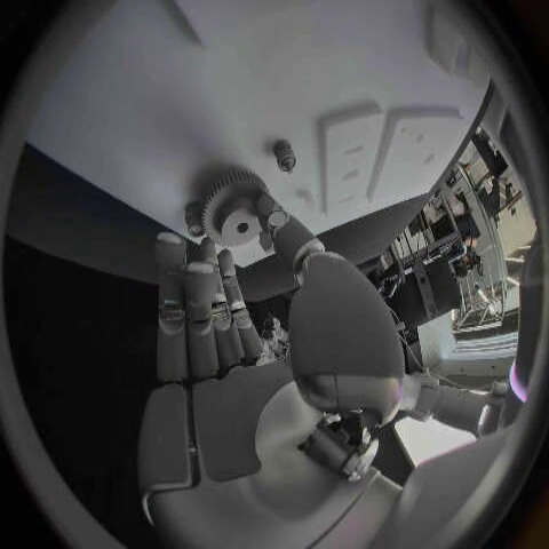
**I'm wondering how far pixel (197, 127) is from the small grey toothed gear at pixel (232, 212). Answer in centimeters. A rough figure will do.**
6 centimeters

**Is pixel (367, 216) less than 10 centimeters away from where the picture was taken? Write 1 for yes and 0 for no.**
0

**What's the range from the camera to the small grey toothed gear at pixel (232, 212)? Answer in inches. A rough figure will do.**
5 inches

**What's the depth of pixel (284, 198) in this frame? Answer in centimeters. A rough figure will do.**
15 centimeters

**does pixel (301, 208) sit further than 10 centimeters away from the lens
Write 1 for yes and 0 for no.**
1

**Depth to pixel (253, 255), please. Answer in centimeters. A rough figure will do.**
27 centimeters

